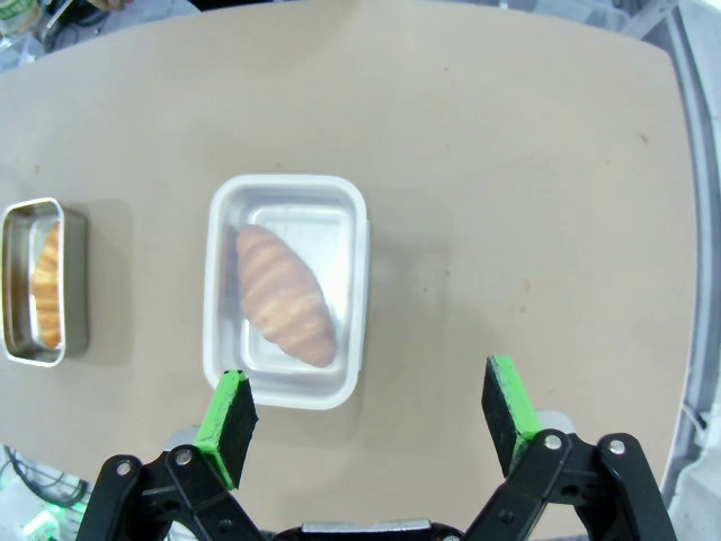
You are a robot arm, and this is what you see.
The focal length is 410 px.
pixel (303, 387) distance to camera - 37.9 centimeters
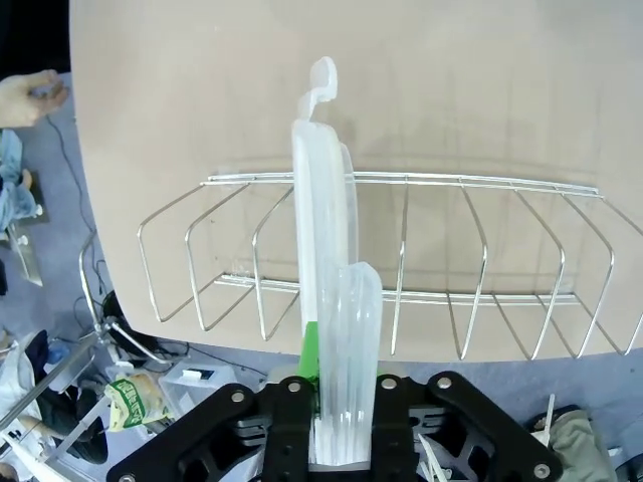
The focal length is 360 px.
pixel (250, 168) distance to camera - 26.4 centimeters
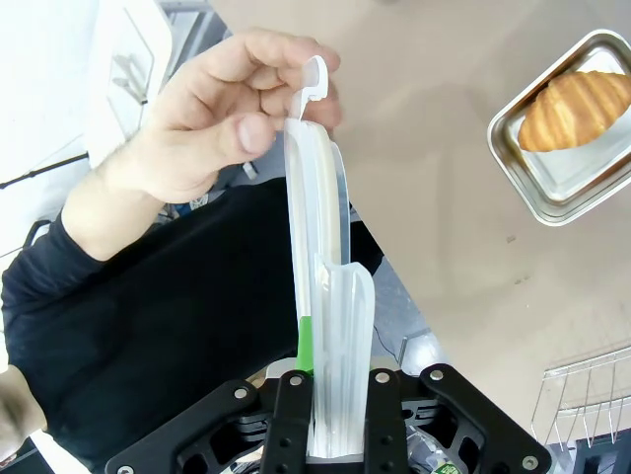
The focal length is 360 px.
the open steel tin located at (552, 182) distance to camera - 32.7 centimeters
